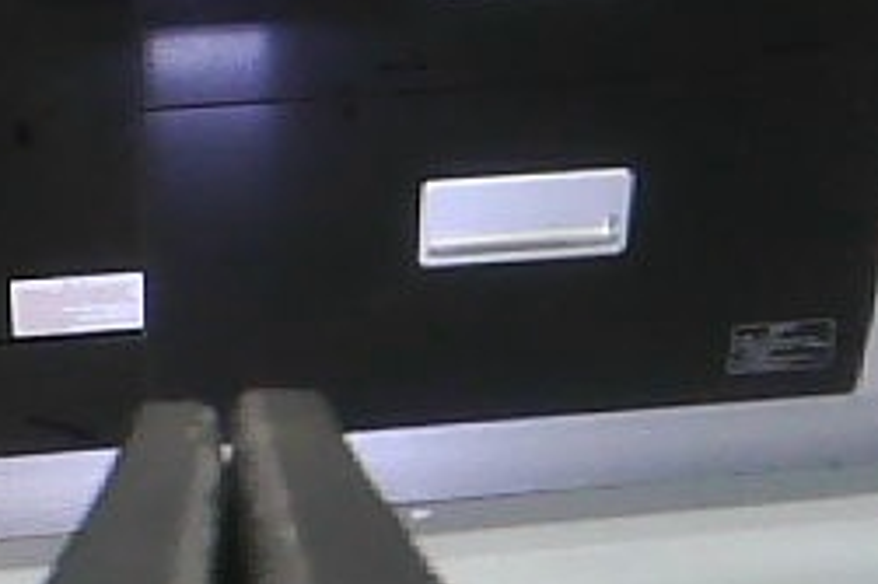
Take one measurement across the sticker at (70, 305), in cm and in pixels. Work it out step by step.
Actual span ≈ 9.8 cm
Edges: (10, 310), (143, 300)
Span in the image = √((143 - 10)² + (310 - 300)²) = 133 px
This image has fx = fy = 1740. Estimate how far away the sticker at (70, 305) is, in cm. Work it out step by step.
Distance from the camera = focal length × actual span / span in the image = 1740 × 9.8 / 133 = 128.2 cm
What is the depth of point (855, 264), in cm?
137.8
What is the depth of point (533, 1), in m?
1.228
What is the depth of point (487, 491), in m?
1.447
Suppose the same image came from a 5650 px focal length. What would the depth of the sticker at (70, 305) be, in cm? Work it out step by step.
Distance from the camera = focal length × actual span / span in the image = 5650 × 9.8 / 133 = 416.3 cm
